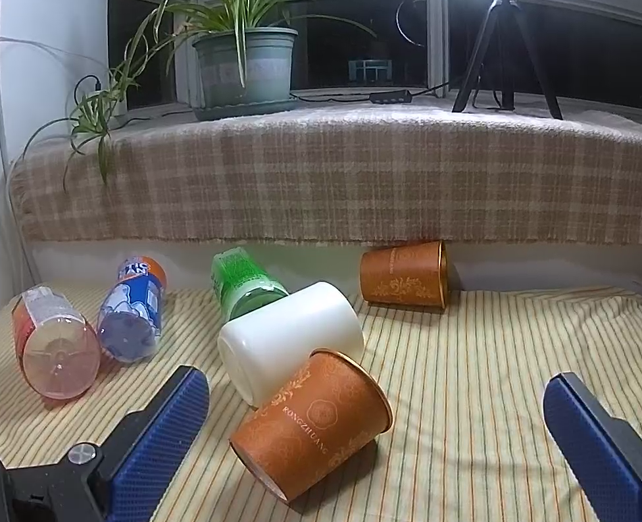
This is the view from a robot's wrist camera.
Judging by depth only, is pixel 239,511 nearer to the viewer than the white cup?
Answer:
yep
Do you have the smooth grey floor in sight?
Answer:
nope
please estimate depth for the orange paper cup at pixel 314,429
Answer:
214 mm
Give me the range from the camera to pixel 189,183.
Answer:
443 mm
